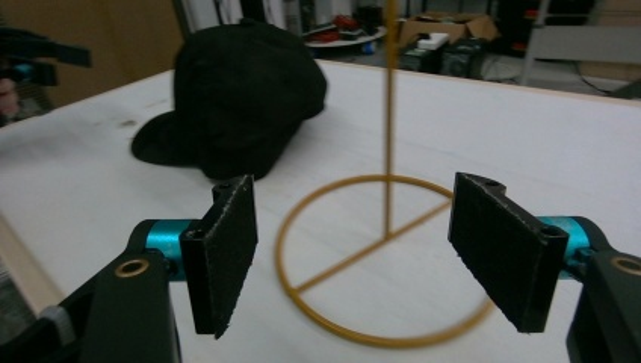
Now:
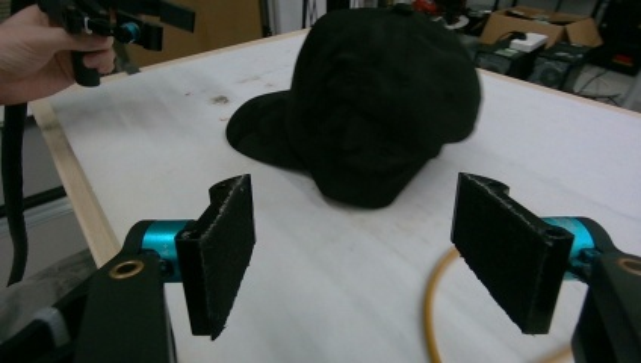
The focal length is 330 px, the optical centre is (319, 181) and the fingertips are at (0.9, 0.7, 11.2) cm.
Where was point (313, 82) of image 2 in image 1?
[181, 88]
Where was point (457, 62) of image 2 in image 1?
[290, 56]
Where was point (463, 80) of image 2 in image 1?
[297, 68]
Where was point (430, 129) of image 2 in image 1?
[275, 108]
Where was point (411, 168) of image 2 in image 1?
[271, 142]
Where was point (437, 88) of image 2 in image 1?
[274, 76]
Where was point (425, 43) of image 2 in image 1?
[263, 44]
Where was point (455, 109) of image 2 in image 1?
[294, 91]
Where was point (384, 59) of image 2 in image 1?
[227, 60]
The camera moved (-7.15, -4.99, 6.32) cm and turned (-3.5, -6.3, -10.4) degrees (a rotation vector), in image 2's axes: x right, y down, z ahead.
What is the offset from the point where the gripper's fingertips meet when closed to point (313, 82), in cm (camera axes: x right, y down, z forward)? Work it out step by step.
Same point in image 1: (181, 88)
Lens distortion: small
With the camera's turn undone = (181, 88) rotated by (3.5, 6.3, 10.4) degrees = (240, 50)
Parallax in x = 240 - 313 = -73 px
Pixels from centre = 240 - 319 = -79 px
Depth = (focal length * move right - pixels from centre * move ahead) / parallax = (330 * (-7.15) - (-79) * 6.32) / (-73) = (-2359.5 - (-499.28)) / (-73) = -1860.22 / (-73) = 25.5 cm
Right of the camera = (x - centre x) * depth / focal length = (313 - 319) * 25.5 / 330 = -0.5 cm
Down from the camera = (y - centre y) * depth / focal length = (82 - 181) * 25.5 / 330 = -7.7 cm
Offset = (right, down, depth) - fingertips = (-0.5, -7.7, 25.5) - (0.9, 0.7, 11.2) = (-1.4, -8.4, 14.3) cm
Between the fingers? no
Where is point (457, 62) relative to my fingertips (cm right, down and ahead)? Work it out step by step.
Same point in image 1: (290, 56)
Lens distortion: small
With the camera's turn undone = (290, 56) rotated by (3.5, 6.3, 10.4) degrees = (351, 32)
Parallax in x = 351 - 457 = -106 px
Pixels from centre = 351 - 319 = 32 px
Depth = (focal length * move right - pixels from centre * move ahead) / parallax = (330 * (-7.15) - 32 * 6.32) / (-106) = (-2359.5 - 202.24) / (-106) = -2561.74 / (-106) = 24.2 cm
Right of the camera = (x - centre x) * depth / focal length = (457 - 319) * 24.2 / 330 = 10.1 cm
Down from the camera = (y - centre y) * depth / focal length = (62 - 181) * 24.2 / 330 = -8.7 cm
Offset = (right, down, depth) - fingertips = (10.1, -8.7, 24.2) - (0.9, 0.7, 11.2) = (9.2, -9.4, 13.0) cm
Between the fingers? no
